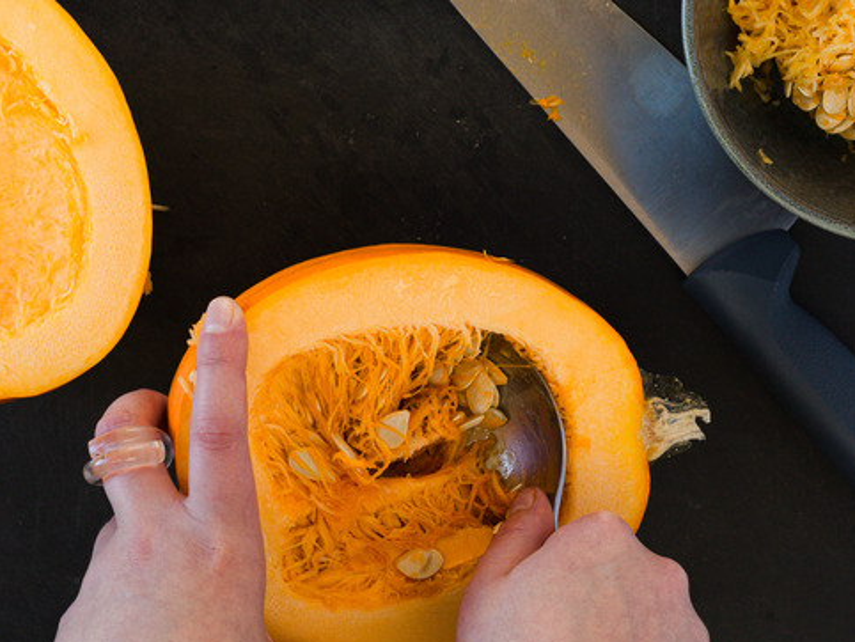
depth reading for the metal spoon (cm): 39
the pumpkin half at (410, 440) z distance from camera (cm): 40
the spot at (355, 139) depth value (cm): 44
the spot at (690, 513) depth estimate (cm): 45
3D distance between the pumpkin half at (410, 440) and the spot at (690, 513) (cm): 13
